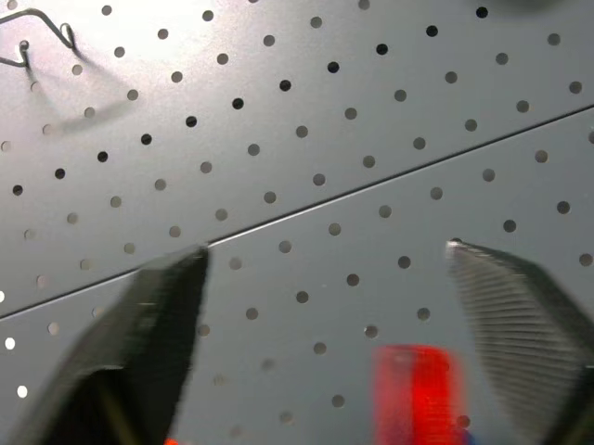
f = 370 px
Question: Checking: how far is point (205, 29) from my camera right now? A rough figure will do.
Answer: I'd say 22 centimeters.

Question: Camera distance of point (266, 57)? A rough figure will do.
Answer: Maybe 21 centimeters.

Question: What's the additional depth of point (520, 53) compared with point (552, 358)? A rough figure will do.
Answer: Estimated 13 centimeters.

Question: Find the depth of point (541, 157). A rough figure will do.
Answer: Maybe 19 centimeters.

Question: I'd like the distance from the camera to point (480, 325). A rough figure will do.
Answer: Roughly 9 centimeters.

Question: Distance of point (248, 165) from the lens? A rough figure will do.
Answer: The depth is 21 centimeters.

